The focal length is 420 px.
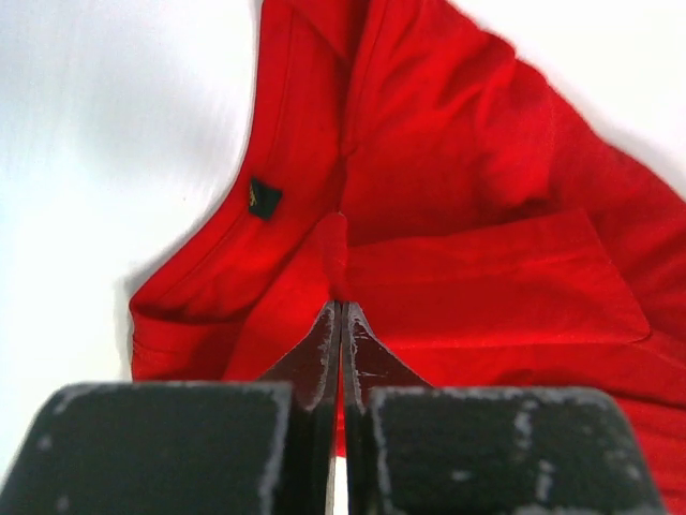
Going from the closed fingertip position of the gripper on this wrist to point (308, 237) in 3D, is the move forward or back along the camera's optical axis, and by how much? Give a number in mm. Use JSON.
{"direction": "forward", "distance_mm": 59}

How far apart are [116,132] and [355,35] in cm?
11.2

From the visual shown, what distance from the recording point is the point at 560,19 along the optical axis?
0.191m

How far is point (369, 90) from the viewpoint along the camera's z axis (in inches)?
6.37

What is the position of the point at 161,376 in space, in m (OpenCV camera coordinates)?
(-0.097, 0.060, 0.212)

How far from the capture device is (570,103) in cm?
20.7

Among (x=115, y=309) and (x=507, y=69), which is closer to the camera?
(x=507, y=69)

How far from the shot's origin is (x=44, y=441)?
3.0 cm

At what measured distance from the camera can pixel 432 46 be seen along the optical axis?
0.161 metres

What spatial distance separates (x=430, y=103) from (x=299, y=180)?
69 mm

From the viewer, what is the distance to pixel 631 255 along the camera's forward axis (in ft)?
0.699

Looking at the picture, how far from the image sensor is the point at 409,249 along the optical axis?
0.591 feet

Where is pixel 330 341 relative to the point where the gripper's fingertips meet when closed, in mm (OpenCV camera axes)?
(-2, 2, -47)

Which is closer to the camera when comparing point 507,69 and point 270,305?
point 507,69

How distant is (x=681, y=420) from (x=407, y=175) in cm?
28.1

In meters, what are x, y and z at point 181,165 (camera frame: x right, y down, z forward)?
(-0.076, -0.044, 0.188)

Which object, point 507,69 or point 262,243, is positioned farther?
point 262,243

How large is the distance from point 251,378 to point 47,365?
0.362 feet

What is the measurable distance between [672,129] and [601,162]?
0.200 feet

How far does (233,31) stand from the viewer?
17.2cm

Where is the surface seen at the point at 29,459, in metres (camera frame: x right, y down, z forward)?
(-0.023, 0.014, 0.029)

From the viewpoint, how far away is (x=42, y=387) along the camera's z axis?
0.218 metres

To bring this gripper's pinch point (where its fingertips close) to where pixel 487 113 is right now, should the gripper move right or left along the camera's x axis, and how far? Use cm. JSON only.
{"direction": "right", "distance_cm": 6.1}

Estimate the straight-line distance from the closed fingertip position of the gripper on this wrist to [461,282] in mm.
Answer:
67

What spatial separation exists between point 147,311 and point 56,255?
0.050 m
